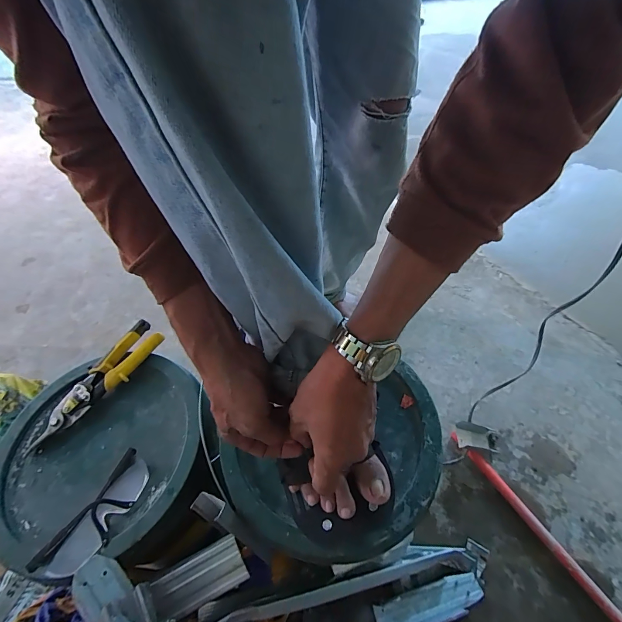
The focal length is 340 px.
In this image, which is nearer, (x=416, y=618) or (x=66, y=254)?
(x=416, y=618)

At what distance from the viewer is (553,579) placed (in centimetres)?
61.7

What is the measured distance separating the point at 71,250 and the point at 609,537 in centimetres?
173.9

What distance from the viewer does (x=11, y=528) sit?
448mm

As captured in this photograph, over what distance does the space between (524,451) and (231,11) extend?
2.926 feet

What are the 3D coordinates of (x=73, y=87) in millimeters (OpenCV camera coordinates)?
(-163, -154, 236)

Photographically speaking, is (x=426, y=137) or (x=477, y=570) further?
(x=477, y=570)

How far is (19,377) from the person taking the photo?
0.919 meters

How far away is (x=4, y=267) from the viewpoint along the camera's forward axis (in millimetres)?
1281

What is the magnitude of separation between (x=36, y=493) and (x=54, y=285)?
95.4cm

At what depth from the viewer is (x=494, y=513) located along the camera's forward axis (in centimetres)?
68.7

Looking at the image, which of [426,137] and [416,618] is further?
[416,618]

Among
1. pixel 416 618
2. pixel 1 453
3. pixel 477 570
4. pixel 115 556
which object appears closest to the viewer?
pixel 115 556

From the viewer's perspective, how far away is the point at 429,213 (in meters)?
0.253

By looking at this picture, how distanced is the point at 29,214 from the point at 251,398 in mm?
1721

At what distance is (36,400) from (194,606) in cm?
38.8

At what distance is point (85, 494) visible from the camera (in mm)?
472

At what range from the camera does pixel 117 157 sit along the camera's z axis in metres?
0.272

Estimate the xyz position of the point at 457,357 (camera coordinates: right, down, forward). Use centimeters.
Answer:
(38.1, 12.0, 89.2)

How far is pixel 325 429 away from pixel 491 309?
0.829 m

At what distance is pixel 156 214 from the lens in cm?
30.1

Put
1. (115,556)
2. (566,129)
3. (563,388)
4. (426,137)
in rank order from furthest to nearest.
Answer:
(563,388)
(115,556)
(426,137)
(566,129)

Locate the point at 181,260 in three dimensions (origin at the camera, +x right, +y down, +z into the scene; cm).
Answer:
(-12.1, -4.7, 32.2)
